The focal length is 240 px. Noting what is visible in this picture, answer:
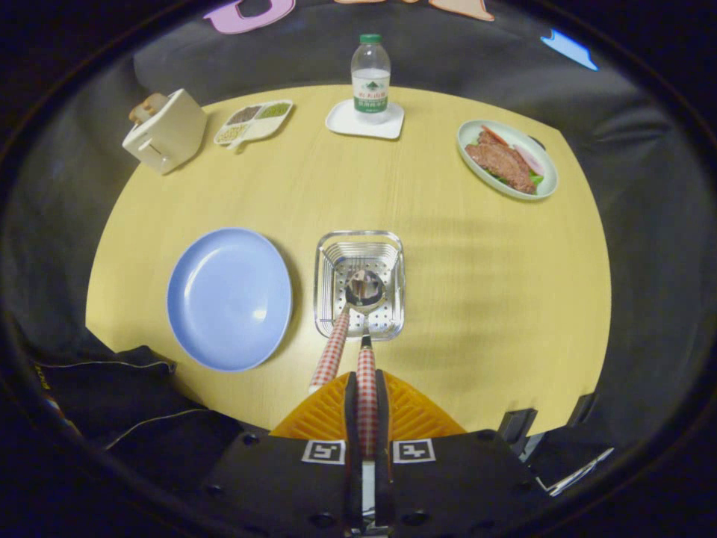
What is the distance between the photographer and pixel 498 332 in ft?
0.973

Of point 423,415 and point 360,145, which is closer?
point 423,415

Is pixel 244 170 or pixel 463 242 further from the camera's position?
pixel 244 170

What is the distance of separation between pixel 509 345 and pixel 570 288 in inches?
6.82

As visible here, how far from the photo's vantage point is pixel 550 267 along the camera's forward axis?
31.2 centimetres

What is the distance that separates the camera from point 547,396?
0.848 feet

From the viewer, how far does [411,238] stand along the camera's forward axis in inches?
13.13

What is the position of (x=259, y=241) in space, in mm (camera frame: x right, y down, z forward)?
(-136, -44, 316)

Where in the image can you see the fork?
(331, 351)

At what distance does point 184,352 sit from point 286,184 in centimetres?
36.4

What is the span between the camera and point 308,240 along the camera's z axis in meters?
0.342

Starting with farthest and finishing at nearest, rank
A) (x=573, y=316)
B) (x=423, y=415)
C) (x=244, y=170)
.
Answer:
(x=244, y=170), (x=573, y=316), (x=423, y=415)

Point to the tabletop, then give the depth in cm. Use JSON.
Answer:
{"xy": [483, 284], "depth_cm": 31.3}

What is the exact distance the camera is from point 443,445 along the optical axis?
0.188ft

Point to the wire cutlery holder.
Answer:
(331, 269)

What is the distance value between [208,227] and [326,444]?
0.412 meters

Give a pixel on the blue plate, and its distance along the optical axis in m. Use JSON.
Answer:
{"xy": [229, 299], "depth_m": 0.319}

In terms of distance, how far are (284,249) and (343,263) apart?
0.337 feet

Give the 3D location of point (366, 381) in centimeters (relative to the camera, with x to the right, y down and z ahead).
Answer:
(0.4, 7.3, 12.5)

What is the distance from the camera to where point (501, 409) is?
26.3 cm

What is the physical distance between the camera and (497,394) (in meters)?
0.271
